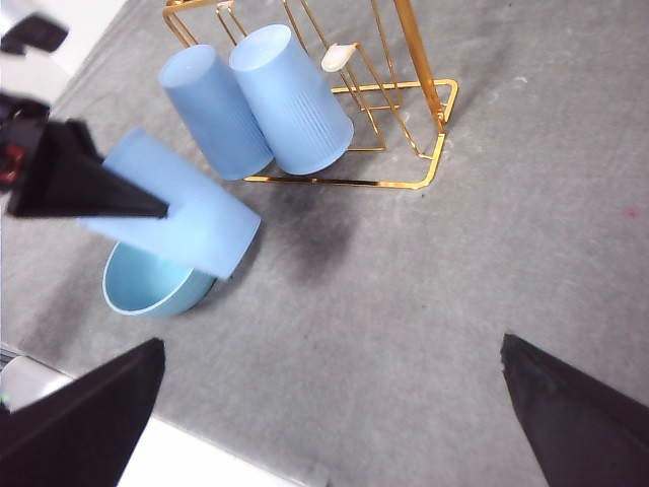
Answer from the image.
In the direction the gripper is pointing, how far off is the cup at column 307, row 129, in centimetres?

Estimated 29.9 centimetres.

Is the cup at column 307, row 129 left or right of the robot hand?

Left, as far as I can tell.

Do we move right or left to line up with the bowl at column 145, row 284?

Left, I think.

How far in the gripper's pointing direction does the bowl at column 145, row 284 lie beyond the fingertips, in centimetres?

Roughly 32.5 centimetres ahead of the tips.

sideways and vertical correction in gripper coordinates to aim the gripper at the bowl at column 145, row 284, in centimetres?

Go 19.5 centimetres to the left and 14.2 centimetres down.

